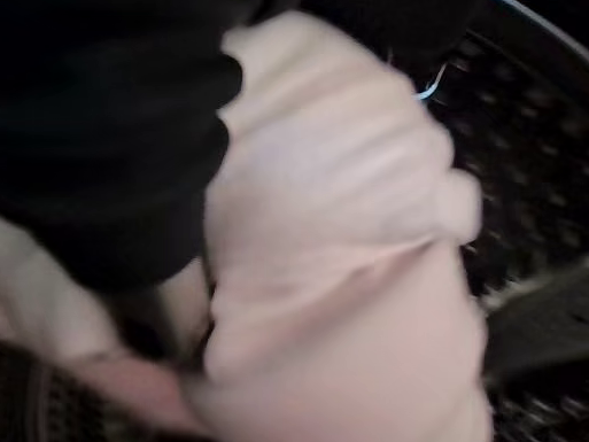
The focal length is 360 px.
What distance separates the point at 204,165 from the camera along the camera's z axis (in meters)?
0.062

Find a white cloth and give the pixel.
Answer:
[335,284]

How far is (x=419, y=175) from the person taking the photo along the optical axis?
3.89 inches

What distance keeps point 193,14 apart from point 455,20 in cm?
7.2

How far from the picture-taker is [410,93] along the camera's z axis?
0.352 feet

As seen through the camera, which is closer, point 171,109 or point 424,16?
point 171,109

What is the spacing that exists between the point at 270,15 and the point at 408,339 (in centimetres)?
7.8

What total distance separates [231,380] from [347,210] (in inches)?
2.03

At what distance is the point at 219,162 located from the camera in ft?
0.213

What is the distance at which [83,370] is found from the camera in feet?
0.300

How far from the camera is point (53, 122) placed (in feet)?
0.156

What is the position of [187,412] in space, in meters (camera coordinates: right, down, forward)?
(-0.029, 0.053, 0.094)

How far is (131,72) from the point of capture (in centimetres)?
4.7

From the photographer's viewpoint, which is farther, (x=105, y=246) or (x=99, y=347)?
(x=99, y=347)

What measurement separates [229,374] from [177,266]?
3.5 centimetres

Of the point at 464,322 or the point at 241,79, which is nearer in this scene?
the point at 241,79

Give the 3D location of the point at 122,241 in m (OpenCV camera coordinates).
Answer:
(-0.029, 0.004, 0.061)

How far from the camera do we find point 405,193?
9.6cm
